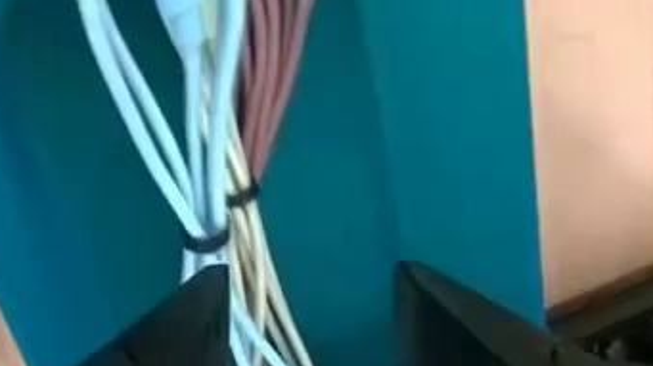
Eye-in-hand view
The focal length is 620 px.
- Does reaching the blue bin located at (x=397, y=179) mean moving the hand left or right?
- right
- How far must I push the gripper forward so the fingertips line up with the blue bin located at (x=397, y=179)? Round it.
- 10cm
